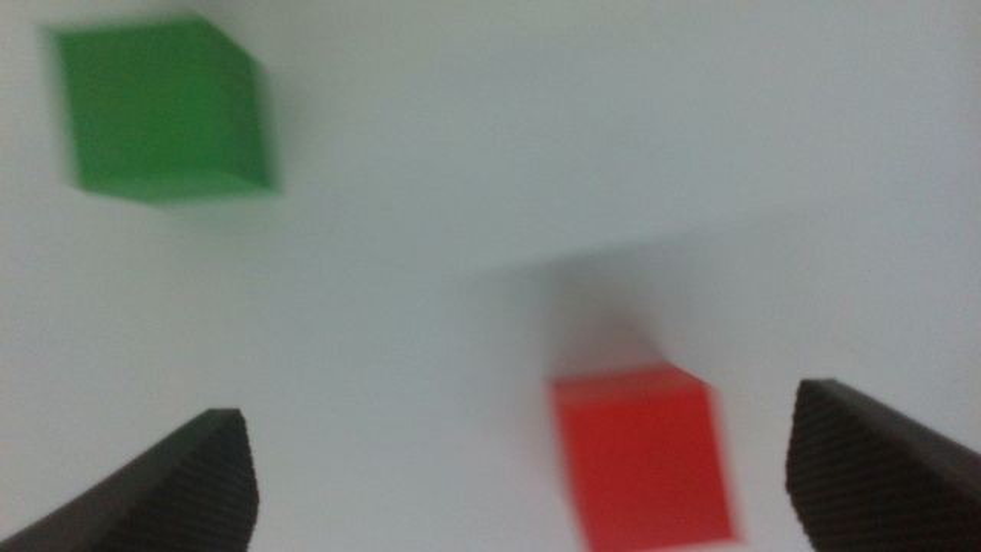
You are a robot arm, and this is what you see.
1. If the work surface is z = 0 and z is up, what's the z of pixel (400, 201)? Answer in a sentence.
It's 0.000 meters up.
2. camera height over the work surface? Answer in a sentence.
The camera is at 0.261 meters.
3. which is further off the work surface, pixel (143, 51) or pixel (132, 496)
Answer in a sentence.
It's pixel (132, 496).
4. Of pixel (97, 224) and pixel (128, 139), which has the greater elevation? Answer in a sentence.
It's pixel (128, 139).
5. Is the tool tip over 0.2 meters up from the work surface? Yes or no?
No.
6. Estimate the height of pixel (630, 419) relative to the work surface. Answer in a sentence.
It's 0.050 meters up.
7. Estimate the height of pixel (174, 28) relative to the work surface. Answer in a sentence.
It's 0.058 meters up.
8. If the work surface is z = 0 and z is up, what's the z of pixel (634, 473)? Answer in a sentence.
Its height is 0.051 meters.
